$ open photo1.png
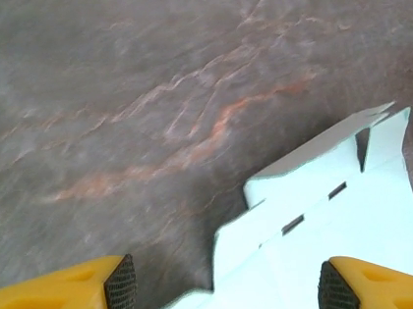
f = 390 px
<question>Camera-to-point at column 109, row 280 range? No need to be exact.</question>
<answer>8 cm</answer>
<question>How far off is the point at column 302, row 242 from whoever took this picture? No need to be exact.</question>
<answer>26 cm</answer>
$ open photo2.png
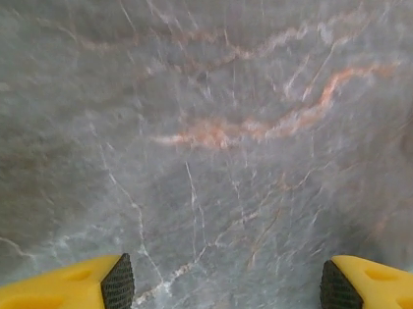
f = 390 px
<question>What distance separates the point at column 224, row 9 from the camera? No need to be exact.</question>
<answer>13 cm</answer>
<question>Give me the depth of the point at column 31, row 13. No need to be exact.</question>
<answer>9 cm</answer>
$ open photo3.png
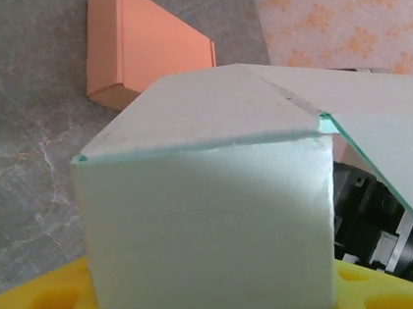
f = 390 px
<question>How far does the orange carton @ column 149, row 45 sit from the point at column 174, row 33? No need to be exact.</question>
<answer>5 cm</answer>
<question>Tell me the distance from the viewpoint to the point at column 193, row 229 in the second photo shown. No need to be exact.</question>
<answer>14 cm</answer>
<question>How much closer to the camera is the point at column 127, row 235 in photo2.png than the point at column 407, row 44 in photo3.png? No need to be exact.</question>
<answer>50 cm</answer>
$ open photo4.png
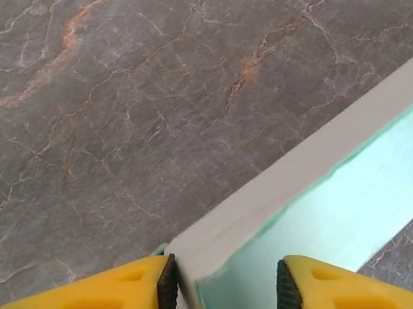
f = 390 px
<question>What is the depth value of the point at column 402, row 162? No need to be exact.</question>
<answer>13 cm</answer>
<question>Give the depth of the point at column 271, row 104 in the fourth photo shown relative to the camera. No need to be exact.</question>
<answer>24 cm</answer>
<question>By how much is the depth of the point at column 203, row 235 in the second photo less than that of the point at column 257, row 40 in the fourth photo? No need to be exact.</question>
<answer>10 cm</answer>
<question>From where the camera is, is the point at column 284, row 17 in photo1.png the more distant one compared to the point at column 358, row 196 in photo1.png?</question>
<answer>no</answer>
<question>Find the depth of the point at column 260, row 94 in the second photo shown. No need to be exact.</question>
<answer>15 cm</answer>
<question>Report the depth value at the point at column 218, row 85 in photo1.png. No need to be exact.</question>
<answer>22 cm</answer>
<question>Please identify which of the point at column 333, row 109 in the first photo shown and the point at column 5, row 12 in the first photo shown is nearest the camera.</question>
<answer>the point at column 5, row 12 in the first photo shown</answer>
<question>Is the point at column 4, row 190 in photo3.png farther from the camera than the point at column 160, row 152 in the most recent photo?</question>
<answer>yes</answer>
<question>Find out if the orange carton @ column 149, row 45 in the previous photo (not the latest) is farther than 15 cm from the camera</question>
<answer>yes</answer>
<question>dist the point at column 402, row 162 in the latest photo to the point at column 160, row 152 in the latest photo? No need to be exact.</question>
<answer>13 cm</answer>
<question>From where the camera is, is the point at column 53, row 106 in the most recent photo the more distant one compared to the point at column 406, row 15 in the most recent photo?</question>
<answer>no</answer>
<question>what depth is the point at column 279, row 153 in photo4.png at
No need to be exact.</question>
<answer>23 cm</answer>
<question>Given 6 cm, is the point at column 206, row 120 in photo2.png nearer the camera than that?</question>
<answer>no</answer>
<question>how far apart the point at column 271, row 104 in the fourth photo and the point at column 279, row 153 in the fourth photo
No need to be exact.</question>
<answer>3 cm</answer>
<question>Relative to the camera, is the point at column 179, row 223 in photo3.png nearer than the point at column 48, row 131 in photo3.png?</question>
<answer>yes</answer>
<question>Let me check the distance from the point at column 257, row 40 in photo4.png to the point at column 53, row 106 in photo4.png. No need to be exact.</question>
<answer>13 cm</answer>
